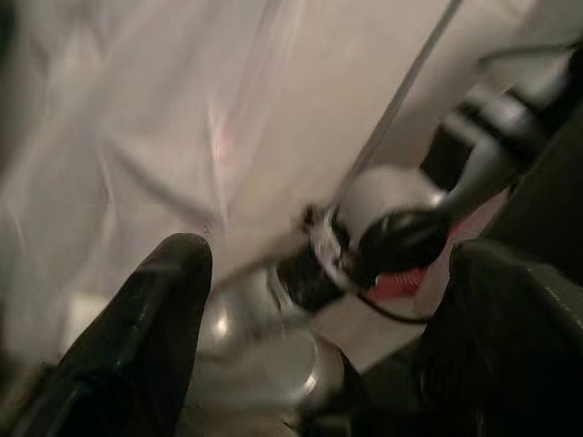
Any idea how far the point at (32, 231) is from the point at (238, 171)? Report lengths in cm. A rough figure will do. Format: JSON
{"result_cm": 21}
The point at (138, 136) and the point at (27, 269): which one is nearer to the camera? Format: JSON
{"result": "point at (138, 136)"}
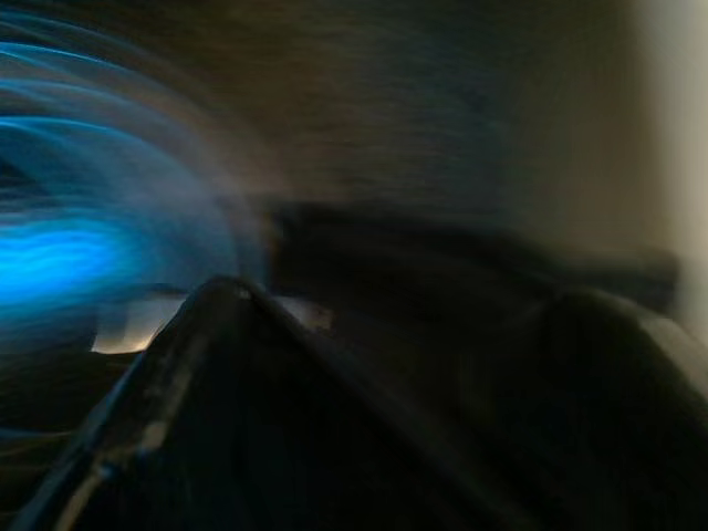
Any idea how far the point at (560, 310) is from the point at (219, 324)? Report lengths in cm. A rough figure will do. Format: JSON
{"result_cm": 6}
